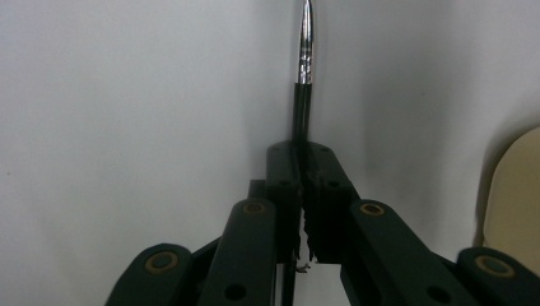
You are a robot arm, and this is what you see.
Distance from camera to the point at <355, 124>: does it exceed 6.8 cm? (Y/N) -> Y.
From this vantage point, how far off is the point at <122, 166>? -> 10.4 cm, roughly.
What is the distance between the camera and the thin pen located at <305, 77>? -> Close to 9.5 cm.
